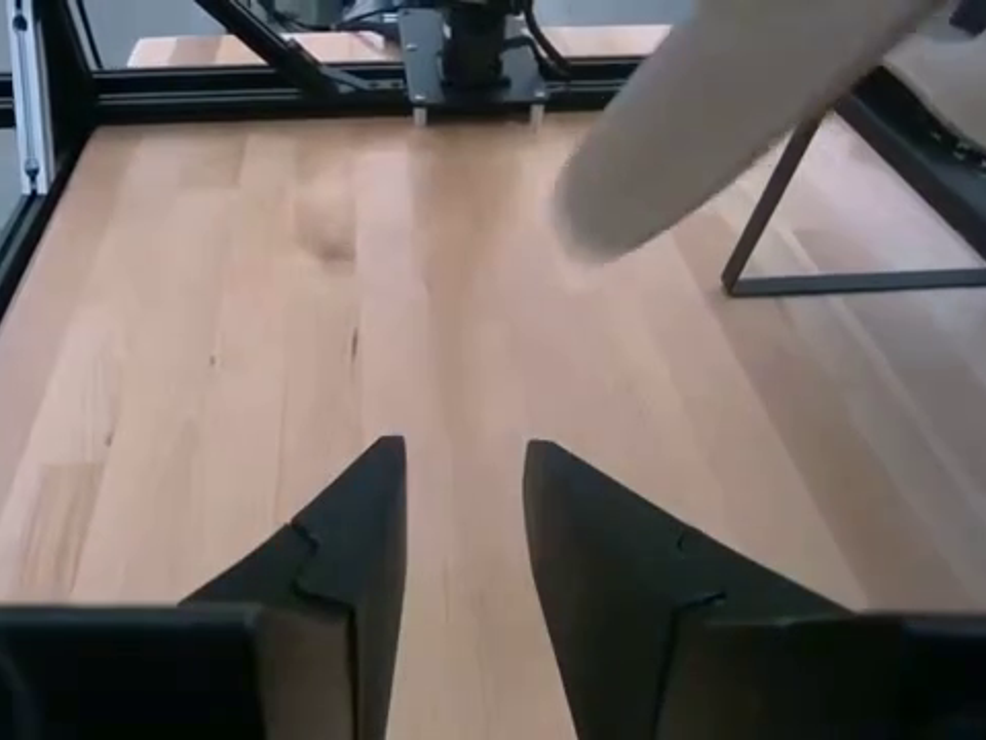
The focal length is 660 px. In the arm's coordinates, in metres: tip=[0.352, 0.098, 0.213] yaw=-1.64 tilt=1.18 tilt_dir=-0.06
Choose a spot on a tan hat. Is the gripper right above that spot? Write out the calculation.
Tan hat: pixel (984, 81)
Where the gripper would land: below the image
Gap right in the image ≈ 0.239 m
Gap up in the image ≈ 0.225 m
Image right, in the arm's axes = (cos(yaw), sin(yaw)) = (cos(-1.64), sin(-1.64)) = (-0.069, -0.998)
Image up, in the arm's axes = (-sin(yaw), cos(yaw)) = (0.998, -0.069)
Move = gap right · image right + gap up · image up = 0.239 · (-0.069, -0.998) + 0.225 · (0.998, -0.069) = (0.208, -0.254) m
Goal = tip + move = (0.352, 0.098) + (0.208, -0.254) = (0.560, -0.156) m
Distance to move = √(0.208² + (-0.254)²) = 0.328 m
Lined up (within 0.02 m)? 0.328 ≥ 0.02, so no
